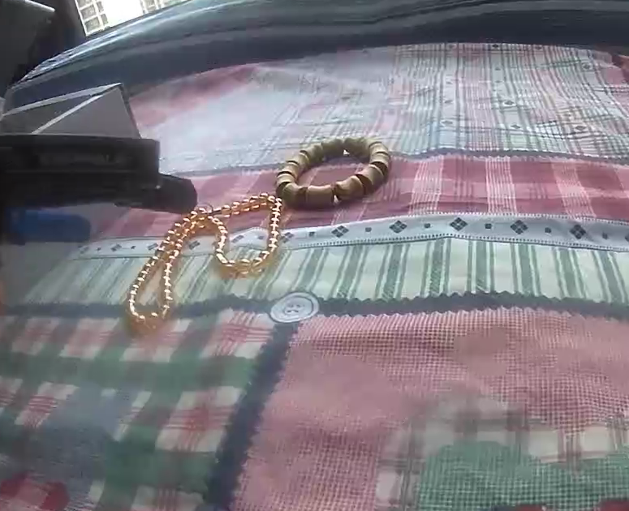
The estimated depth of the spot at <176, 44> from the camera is 0.704 m.
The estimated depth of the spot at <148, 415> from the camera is 0.202 m.
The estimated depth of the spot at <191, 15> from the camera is 0.688 m.
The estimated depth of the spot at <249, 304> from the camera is 0.248 m.
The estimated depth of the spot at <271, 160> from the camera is 0.401 m.
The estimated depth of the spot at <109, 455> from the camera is 0.189 m.
